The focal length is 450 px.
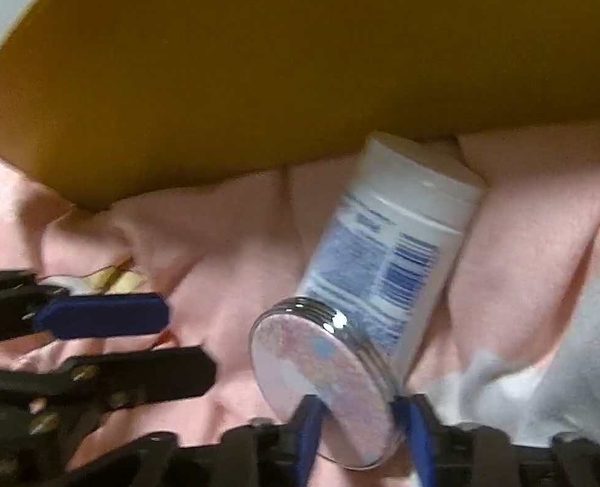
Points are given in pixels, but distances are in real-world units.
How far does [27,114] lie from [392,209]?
18.7cm

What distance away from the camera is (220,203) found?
21.1cm

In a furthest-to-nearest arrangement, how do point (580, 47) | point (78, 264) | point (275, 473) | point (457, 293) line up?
point (78, 264), point (457, 293), point (580, 47), point (275, 473)

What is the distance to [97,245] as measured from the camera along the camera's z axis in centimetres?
24.2

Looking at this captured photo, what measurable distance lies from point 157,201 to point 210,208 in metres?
0.031

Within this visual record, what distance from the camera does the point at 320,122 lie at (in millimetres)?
180

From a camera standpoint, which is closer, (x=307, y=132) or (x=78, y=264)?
(x=307, y=132)

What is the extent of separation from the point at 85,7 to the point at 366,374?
6.10 inches

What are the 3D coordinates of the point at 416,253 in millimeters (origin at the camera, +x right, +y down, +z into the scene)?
(37, 3, 143)

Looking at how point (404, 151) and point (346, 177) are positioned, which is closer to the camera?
point (404, 151)

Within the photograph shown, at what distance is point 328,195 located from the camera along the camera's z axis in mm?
184

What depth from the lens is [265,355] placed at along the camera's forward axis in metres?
0.146

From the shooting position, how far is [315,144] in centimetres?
19.1

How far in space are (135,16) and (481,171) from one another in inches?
5.15

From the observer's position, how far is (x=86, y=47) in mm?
156

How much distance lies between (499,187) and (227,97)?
10.8 cm

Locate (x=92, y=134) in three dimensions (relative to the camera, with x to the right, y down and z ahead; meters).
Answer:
(-0.105, -0.056, 0.212)

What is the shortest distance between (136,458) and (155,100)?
0.149m

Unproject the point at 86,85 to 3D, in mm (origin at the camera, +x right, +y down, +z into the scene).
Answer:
(-93, -70, 177)

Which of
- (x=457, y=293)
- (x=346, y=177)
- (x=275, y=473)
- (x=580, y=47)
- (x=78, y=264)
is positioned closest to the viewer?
(x=275, y=473)

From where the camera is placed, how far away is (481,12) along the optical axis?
0.115 meters

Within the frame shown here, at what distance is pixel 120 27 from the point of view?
0.145 metres

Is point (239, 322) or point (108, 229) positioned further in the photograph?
point (108, 229)
